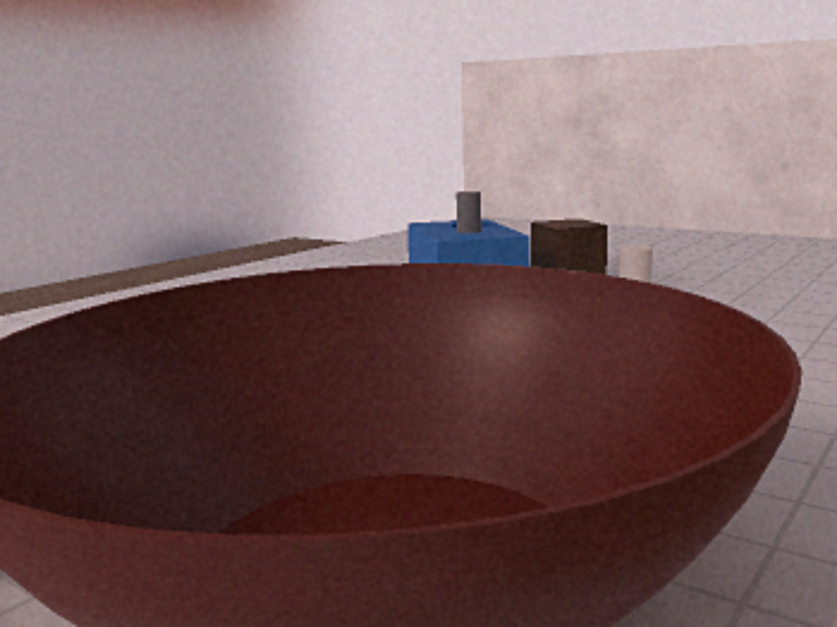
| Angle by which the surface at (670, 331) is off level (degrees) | 69° |
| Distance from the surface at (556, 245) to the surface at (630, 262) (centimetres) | 7.3 cm |
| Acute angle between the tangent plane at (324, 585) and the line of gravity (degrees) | 12° |
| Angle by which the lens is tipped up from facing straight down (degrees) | 76° |
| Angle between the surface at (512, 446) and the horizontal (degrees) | 46° |
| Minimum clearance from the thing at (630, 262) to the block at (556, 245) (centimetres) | 3.7 cm |
